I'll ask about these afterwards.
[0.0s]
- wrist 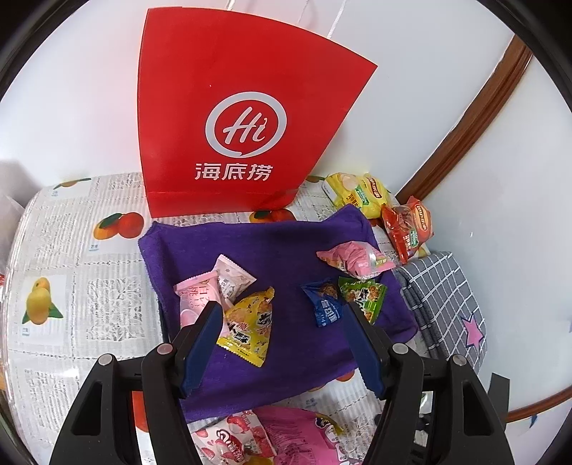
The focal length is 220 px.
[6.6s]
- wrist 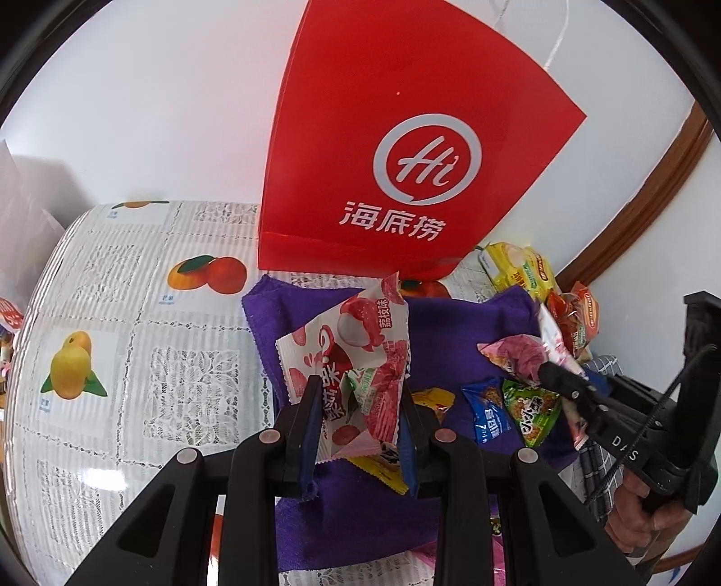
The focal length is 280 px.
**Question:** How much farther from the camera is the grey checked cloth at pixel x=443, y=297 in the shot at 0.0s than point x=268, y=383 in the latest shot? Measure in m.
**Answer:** 0.165

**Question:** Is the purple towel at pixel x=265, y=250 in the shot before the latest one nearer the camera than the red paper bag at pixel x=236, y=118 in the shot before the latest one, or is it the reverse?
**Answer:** red paper bag

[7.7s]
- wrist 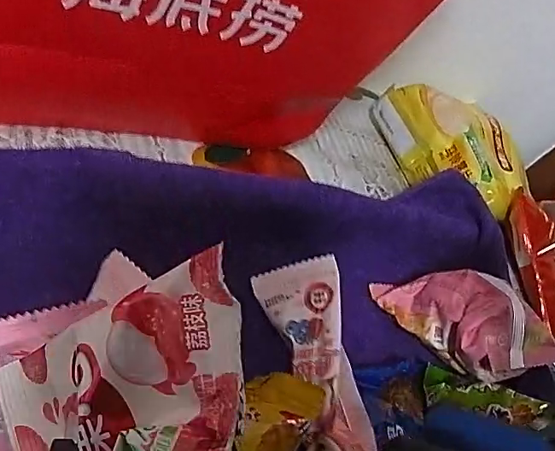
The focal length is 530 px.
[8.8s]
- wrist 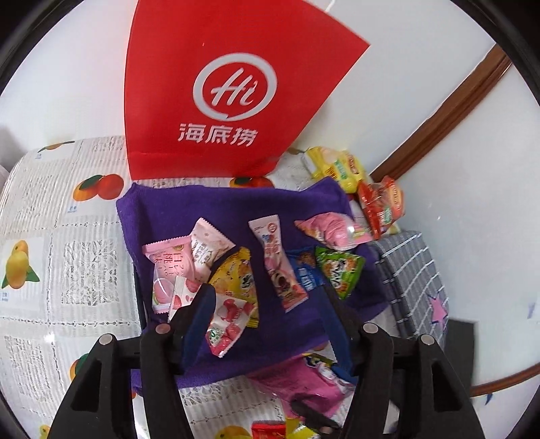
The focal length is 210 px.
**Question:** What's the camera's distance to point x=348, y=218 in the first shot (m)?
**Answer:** 0.373

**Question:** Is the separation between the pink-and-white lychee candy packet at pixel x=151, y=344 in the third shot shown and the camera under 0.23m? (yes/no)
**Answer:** Yes

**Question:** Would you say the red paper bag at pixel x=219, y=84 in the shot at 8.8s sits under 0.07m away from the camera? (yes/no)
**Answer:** No

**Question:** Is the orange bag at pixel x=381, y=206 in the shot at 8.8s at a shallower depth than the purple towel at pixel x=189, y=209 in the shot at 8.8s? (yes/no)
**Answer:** No

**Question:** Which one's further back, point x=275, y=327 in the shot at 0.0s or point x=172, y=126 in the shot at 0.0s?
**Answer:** point x=275, y=327 in the shot at 0.0s

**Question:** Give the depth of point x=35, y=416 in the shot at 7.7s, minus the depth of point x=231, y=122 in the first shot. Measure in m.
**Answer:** -0.069

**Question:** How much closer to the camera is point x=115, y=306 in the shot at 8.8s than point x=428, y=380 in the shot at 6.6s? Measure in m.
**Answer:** 0.088

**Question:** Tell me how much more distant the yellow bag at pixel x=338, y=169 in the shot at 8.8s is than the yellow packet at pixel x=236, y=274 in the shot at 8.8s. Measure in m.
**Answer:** 0.184

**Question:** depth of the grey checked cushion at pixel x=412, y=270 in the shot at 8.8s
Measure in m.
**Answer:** 0.386

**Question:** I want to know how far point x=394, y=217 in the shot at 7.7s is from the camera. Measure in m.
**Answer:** 0.293

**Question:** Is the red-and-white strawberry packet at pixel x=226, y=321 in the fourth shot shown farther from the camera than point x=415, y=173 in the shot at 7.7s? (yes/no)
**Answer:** No

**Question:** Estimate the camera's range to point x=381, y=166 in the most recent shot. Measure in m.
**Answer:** 0.605

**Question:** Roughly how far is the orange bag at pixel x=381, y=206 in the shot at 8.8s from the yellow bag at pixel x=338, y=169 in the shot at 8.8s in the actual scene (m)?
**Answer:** 0.128

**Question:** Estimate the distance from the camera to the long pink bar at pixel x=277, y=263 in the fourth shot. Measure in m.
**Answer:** 0.249

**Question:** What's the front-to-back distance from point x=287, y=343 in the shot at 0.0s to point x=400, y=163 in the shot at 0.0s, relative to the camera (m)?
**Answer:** 0.271

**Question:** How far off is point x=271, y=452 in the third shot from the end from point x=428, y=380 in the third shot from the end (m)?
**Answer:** 0.210

